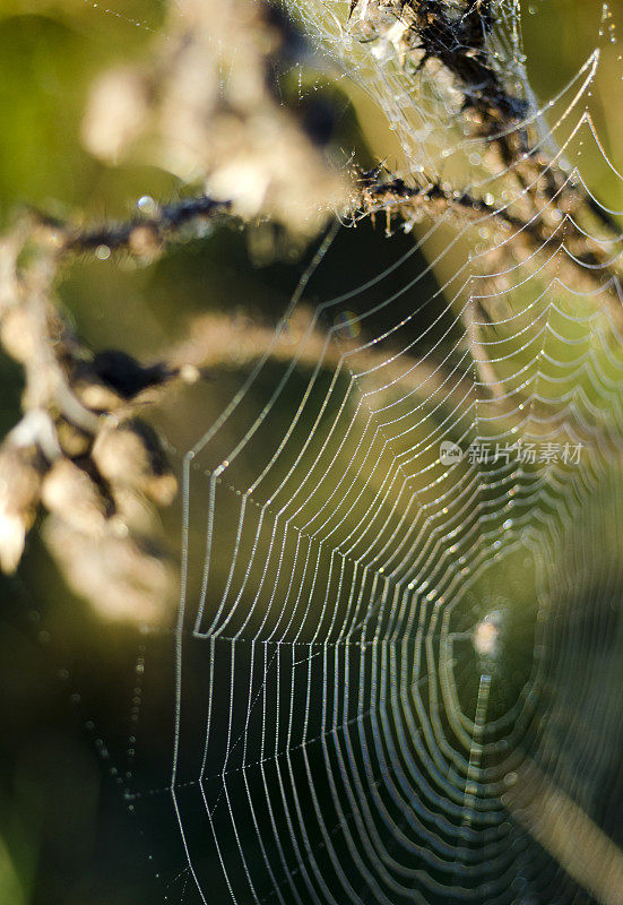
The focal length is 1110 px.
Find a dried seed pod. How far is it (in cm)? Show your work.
Pixel: (114, 572)
Endpoints: (43, 532), (172, 606)
Size in pixels = √((172 - 43)² + (606 - 532)²) = 149 px
True size ≈ 1.7 cm
Distance from the camera = focal length × true size / size in pixels = 1110 × 1.7 / 149 = 12.7 cm
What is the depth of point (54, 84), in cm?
14.1
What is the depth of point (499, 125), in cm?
16.6
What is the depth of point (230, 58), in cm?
12.8
